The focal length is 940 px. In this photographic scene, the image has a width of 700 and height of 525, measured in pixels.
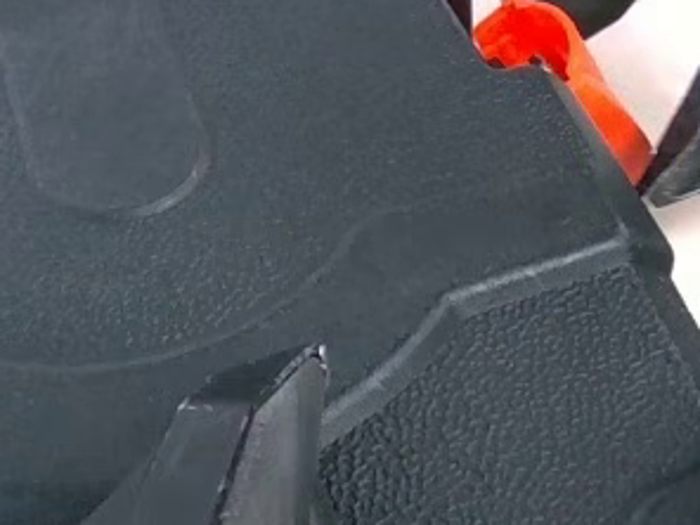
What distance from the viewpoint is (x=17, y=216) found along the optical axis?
0.124 meters

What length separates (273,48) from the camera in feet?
0.468

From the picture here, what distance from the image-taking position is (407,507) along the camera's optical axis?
104mm

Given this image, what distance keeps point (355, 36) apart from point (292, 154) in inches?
1.01

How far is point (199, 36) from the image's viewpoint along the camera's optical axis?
0.144 m

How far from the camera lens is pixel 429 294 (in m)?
0.119

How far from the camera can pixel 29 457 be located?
10.5cm

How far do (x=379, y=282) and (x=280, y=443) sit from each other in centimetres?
3.9

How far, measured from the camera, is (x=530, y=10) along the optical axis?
0.569 ft

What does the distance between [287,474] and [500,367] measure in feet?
0.122

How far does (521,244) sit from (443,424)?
28 millimetres

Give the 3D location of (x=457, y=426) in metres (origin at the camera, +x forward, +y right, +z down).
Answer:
(0.110, 0.013, 0.020)

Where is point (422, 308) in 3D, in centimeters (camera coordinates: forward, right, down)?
(11.7, 0.9, 0.6)

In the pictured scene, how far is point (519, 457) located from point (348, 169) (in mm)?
47

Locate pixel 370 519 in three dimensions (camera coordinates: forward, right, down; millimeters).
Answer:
(103, 2, 29)

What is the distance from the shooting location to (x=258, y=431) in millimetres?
79

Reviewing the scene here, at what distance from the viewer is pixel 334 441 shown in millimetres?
108

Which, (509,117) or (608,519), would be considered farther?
(509,117)

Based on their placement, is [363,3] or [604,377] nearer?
[604,377]

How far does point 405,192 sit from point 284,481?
0.053 metres
